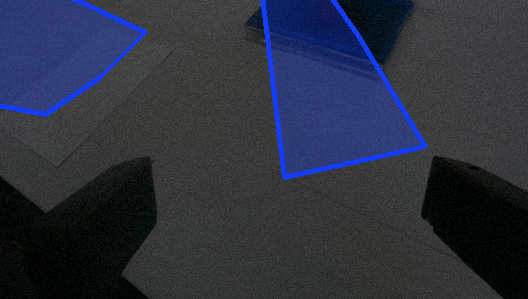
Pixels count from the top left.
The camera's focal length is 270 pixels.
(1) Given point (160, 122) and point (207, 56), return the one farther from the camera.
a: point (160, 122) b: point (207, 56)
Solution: b
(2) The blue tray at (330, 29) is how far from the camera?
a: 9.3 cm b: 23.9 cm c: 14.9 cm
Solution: b
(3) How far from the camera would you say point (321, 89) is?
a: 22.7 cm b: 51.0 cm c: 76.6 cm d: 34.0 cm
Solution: a
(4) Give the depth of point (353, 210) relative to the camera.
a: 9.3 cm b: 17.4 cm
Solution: b
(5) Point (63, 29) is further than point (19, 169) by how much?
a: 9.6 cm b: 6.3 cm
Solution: a
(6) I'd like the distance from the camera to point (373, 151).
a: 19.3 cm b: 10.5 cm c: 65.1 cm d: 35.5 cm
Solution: a
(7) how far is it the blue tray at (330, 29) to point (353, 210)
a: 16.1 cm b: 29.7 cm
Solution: a
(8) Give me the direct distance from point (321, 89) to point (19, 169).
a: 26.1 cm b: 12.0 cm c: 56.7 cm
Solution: a
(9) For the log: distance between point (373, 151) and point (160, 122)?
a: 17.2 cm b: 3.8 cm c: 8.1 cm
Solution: a
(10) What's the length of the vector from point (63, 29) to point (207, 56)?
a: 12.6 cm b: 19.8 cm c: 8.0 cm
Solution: b
